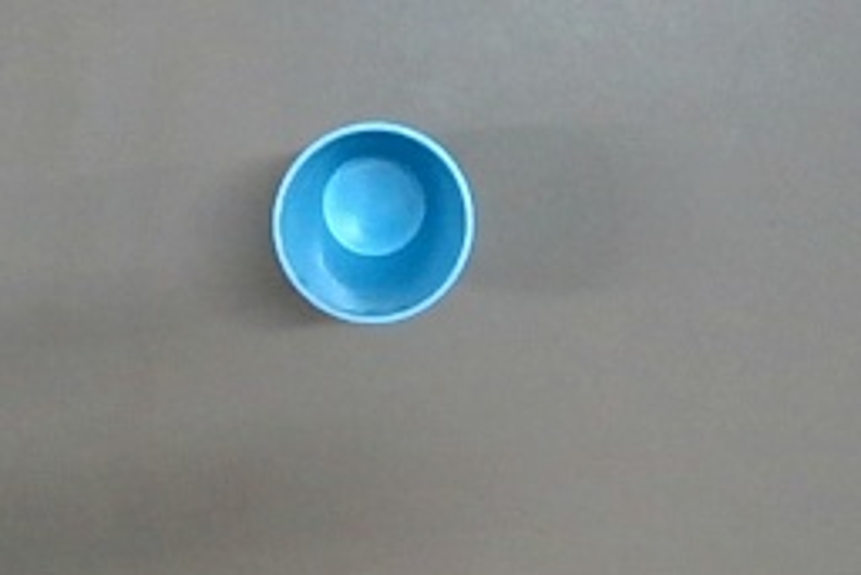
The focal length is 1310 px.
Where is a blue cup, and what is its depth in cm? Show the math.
Location: (371, 216)
Edges: (274, 221), (472, 221)
Size in the image = 472 - 274 = 198 px
Actual size ~ 8.8 cm
Depth = focal length * actual size / size in the image = 1310 * 8.8 / 198 = 58.2 cm
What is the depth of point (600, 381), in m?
0.62
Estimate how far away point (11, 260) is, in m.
0.61
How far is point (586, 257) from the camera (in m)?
0.61
